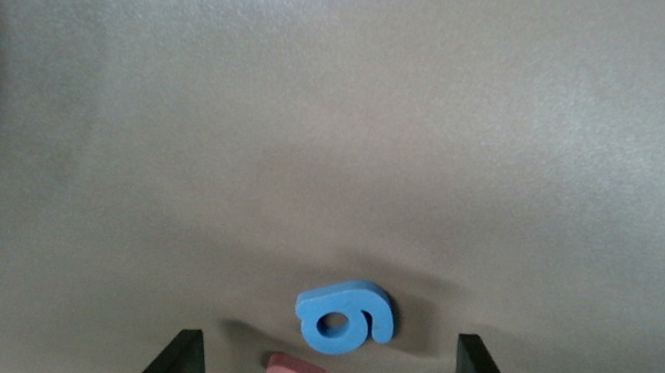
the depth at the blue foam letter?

Roughly 149 millimetres.

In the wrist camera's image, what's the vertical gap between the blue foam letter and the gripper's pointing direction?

26 millimetres up.

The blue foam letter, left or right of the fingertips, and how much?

8 millimetres to the right.

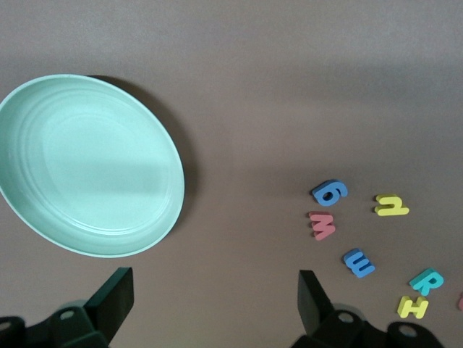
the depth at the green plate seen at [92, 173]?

Roughly 306 millimetres.

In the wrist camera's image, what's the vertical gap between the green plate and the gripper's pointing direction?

53 millimetres up.

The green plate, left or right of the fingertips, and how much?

145 millimetres to the left.

